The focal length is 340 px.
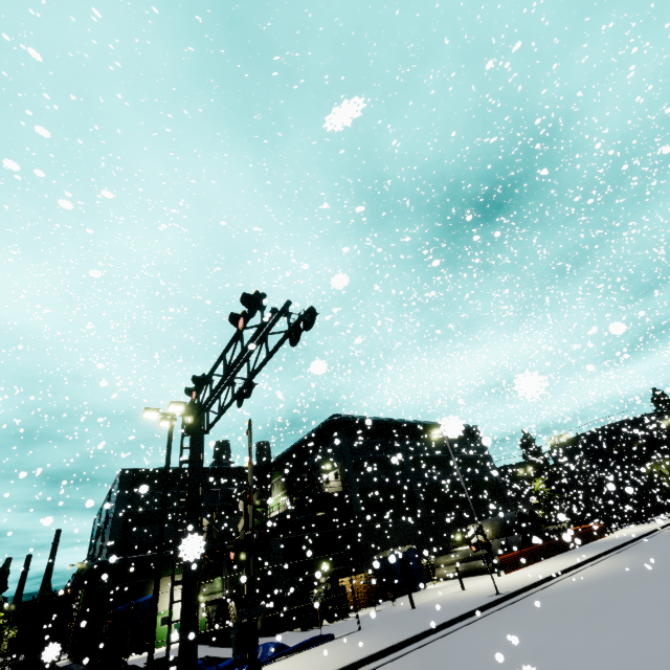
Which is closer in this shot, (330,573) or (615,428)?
(330,573)

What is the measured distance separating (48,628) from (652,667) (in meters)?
38.3

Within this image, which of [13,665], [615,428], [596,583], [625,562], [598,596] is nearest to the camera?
[598,596]

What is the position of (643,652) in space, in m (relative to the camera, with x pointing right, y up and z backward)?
(6.49, -6.69, -7.05)

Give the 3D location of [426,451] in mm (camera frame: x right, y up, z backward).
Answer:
(10536, -13426, -38531)

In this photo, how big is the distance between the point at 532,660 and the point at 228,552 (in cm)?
881

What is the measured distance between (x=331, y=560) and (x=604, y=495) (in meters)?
46.1

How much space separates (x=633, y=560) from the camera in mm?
17969

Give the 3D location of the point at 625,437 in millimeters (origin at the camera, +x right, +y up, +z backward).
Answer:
(42004, -14758, -48438)

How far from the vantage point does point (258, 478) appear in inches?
1652

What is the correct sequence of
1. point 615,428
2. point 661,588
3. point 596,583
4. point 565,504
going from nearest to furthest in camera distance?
point 661,588 < point 596,583 < point 615,428 < point 565,504

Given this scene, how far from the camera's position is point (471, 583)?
2295cm

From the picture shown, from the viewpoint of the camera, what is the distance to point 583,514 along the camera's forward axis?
5294 cm

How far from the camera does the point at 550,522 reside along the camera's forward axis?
171 feet

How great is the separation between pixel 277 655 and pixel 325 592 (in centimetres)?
921

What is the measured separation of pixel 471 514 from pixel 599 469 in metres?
24.3

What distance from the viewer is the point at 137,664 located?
22.2 meters

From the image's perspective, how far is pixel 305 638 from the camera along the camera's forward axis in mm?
17281

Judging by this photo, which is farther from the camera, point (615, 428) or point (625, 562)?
point (615, 428)

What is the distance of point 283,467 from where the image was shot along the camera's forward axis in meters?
39.9

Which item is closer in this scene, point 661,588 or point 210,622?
point 661,588

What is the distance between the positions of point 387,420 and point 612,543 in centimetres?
1946

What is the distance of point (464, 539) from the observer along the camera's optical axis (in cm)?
3412
